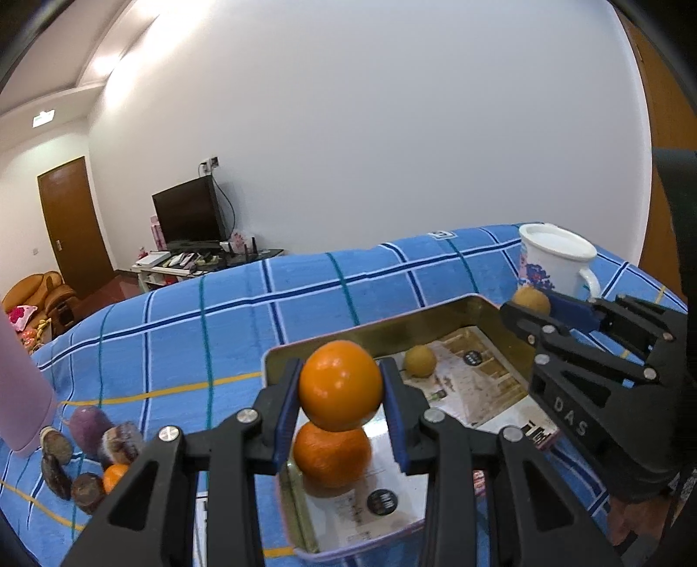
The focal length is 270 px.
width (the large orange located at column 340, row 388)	3.3 cm
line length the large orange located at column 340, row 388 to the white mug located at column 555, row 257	24.0 cm
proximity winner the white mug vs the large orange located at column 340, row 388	the large orange
